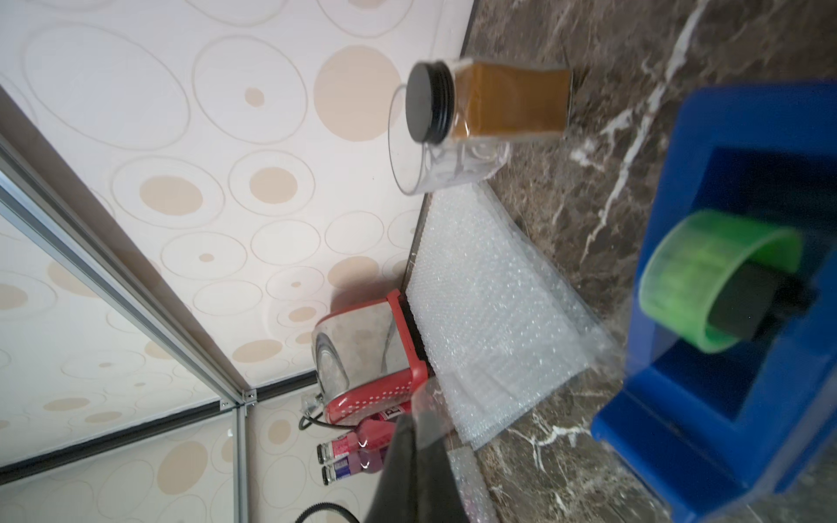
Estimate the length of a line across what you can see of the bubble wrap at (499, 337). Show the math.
Physical size ≈ 26.1 cm
Opposite edges: (423, 232), (543, 398)
Size in pixels = sqrt((543 - 423)^2 + (398 - 232)^2) = 205 px
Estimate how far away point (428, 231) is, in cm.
43.5
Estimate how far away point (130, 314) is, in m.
0.411
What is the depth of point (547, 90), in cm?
18.7
